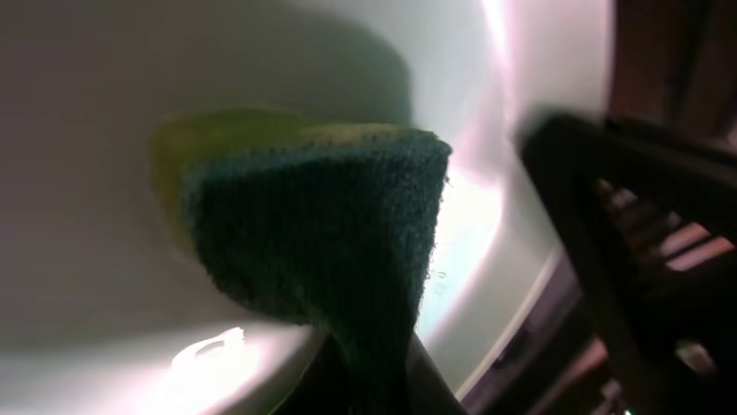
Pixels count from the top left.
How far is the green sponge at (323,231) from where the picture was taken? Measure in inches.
2.9 in
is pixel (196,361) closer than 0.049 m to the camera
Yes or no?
No
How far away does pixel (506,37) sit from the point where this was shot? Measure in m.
0.085 m
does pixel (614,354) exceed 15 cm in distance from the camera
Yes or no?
No
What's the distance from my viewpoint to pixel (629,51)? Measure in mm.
127 mm
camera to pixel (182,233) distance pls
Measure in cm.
6.9 cm
